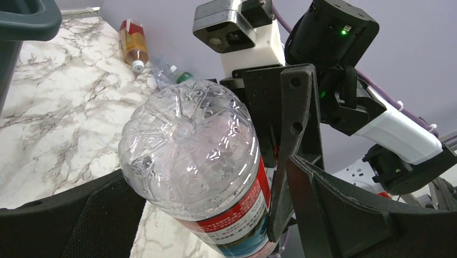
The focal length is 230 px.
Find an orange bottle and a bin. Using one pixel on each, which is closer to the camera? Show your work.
Orange bottle: at (135, 56), depth ≈ 66.6 cm
Bin: at (30, 17), depth ≈ 13.7 cm
Compare the depths: 13.7 < 66.6
Closer to the camera: bin
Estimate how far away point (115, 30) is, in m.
0.74
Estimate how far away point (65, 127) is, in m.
0.46
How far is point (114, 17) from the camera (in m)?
0.78
